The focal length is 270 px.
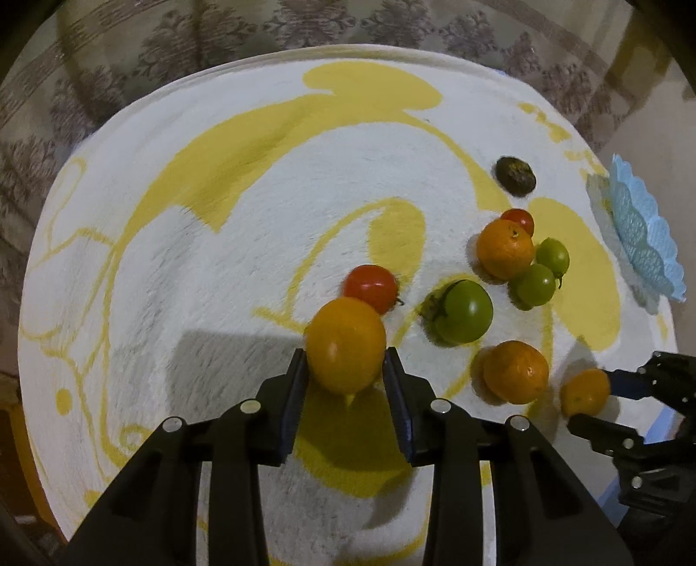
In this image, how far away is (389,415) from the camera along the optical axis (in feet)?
0.405

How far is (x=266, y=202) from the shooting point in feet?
0.516

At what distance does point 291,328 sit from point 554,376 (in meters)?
0.180

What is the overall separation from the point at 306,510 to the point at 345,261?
0.139 meters

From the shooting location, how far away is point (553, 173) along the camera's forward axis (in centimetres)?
21.0

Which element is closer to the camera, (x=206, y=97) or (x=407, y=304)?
(x=407, y=304)

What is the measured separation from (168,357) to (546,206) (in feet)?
1.040

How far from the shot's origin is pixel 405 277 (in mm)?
152

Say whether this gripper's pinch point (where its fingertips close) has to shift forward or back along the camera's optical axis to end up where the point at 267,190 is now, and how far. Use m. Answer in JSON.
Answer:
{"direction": "forward", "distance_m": 0.030}

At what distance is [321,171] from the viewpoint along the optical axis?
0.172 metres

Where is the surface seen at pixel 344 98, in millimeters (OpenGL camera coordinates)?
(-1, 180, -209)

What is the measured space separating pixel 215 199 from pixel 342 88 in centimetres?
17.9

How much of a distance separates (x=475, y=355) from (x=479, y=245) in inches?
2.66

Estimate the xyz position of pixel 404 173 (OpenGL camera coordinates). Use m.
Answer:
(0.043, 0.084, -0.181)

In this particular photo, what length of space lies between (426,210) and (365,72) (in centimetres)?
21.5

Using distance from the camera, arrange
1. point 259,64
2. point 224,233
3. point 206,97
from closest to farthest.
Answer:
point 224,233
point 206,97
point 259,64

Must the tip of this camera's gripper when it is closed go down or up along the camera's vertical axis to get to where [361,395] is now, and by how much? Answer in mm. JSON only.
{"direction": "down", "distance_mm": 19}

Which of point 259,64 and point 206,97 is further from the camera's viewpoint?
point 259,64

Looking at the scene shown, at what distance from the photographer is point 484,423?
68 mm

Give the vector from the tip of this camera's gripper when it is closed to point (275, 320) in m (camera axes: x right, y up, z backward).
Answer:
(-0.036, 0.017, -0.003)

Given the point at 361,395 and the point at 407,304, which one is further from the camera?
the point at 407,304

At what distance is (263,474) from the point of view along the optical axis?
0.104 meters

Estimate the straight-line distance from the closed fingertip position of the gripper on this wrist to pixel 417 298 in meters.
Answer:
0.053

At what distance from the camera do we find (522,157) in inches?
8.30

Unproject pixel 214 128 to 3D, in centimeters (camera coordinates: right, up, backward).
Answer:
(-11.0, 13.2, -17.5)

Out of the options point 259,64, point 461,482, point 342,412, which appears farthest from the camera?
point 259,64

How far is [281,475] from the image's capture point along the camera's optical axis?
0.105 metres
